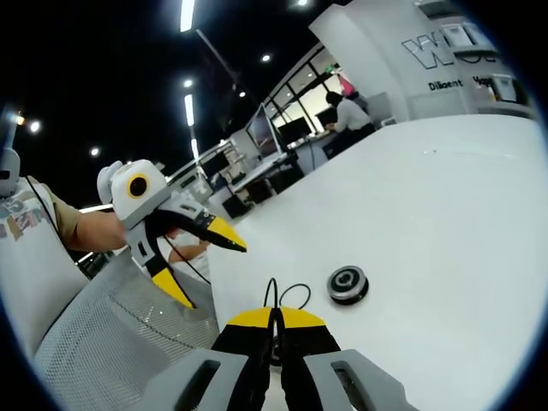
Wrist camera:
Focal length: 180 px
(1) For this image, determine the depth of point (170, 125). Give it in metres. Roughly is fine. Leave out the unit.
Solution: 2.81
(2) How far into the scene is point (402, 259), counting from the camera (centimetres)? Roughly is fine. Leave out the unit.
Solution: 17
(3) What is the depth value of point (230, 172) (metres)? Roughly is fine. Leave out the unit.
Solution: 4.21
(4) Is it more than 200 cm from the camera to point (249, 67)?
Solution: Yes.
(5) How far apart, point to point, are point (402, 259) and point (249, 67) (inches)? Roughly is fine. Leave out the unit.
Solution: 142
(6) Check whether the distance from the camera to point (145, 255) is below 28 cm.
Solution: Yes.
